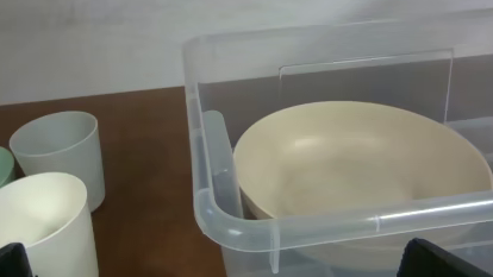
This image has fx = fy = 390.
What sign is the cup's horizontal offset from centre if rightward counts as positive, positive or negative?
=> Negative.
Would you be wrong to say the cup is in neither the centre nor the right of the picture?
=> No.
